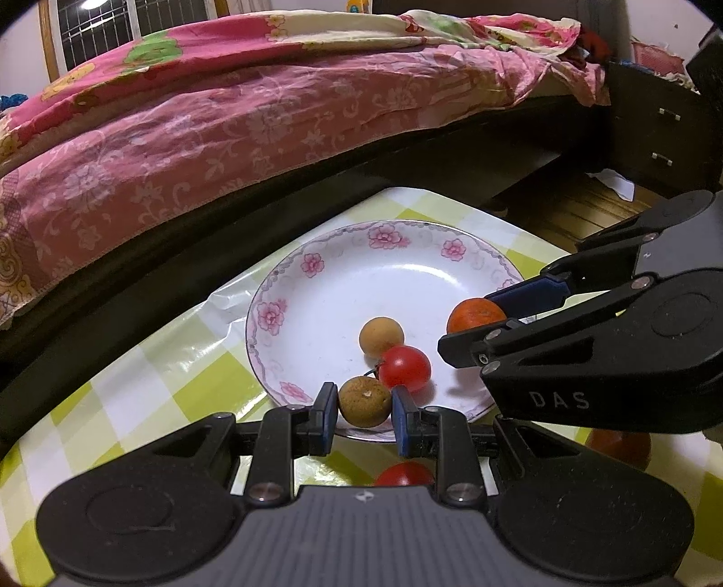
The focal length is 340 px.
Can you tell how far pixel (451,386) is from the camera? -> 7.3 in.
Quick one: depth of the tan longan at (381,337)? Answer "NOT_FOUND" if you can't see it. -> 7.6 in.
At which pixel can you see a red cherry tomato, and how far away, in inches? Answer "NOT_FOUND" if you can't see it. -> (404,368), 6.8 in
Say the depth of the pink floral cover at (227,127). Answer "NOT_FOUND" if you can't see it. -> 8.9 in.
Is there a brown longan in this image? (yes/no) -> Yes.
